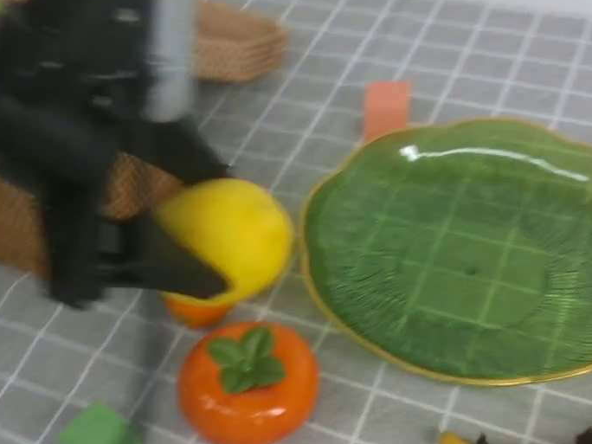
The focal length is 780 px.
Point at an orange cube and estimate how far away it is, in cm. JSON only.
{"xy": [386, 106], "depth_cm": 64.4}
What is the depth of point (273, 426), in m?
0.460
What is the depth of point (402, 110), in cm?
64.4
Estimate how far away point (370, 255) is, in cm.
58.7
